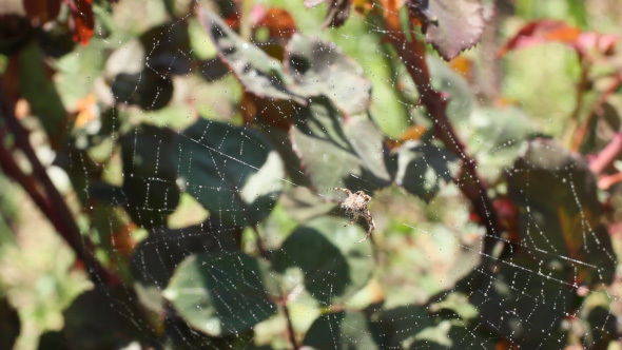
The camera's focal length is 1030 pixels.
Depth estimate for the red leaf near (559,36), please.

About 0.392 meters.

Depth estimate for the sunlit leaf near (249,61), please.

About 0.305 meters.

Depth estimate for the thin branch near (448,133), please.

About 0.332 meters.

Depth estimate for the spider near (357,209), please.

About 0.321 meters.

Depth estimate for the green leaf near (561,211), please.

About 0.321 meters.

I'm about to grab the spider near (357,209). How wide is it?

About 0.009 meters.

